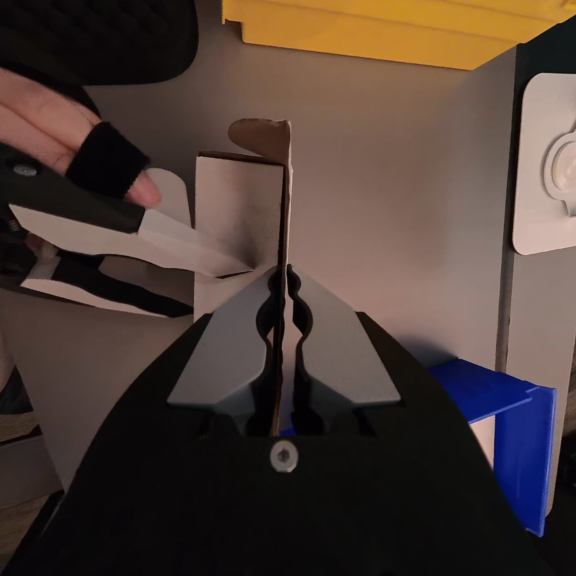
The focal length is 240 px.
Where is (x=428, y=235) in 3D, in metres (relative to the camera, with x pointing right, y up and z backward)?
(0.178, 0.067, -0.307)

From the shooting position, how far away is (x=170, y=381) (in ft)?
0.229

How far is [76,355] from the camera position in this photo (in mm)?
232

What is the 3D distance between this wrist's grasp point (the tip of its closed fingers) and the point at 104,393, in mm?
237

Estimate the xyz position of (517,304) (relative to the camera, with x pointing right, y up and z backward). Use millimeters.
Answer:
(350, -24, -368)

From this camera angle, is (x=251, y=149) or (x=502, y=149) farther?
(x=502, y=149)

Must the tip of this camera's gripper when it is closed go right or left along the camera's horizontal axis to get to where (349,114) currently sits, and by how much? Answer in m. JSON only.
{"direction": "right", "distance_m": 0.067}

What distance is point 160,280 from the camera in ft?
0.784

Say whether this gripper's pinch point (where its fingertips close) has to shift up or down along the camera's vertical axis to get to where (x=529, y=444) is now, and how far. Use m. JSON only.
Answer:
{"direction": "down", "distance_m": 0.203}

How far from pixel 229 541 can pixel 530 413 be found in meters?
0.398

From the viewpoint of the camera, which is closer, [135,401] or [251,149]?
[135,401]

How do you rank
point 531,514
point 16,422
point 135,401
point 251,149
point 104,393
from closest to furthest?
point 135,401 → point 251,149 → point 104,393 → point 531,514 → point 16,422

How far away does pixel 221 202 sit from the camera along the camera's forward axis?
0.417 ft

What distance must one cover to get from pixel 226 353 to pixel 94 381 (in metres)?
0.246

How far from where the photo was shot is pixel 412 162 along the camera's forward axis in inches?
11.20

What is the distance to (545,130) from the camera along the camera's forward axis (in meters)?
0.318

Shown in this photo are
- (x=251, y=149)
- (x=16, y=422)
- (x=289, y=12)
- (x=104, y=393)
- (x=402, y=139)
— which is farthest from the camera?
(x=16, y=422)

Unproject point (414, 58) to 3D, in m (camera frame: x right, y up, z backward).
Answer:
(0.132, 0.240, -0.252)

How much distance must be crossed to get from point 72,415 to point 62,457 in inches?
1.81

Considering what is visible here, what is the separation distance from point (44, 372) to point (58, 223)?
0.217 m

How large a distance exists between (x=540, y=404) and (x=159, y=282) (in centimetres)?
43.6

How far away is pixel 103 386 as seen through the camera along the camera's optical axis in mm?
243

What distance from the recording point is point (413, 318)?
0.325m

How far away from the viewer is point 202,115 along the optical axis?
224 millimetres

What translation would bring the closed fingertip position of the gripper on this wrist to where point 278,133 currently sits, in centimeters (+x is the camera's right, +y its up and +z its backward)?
(-0.2, 5.3, 4.9)

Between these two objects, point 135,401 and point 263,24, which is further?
point 263,24

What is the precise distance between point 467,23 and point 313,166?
0.166 metres
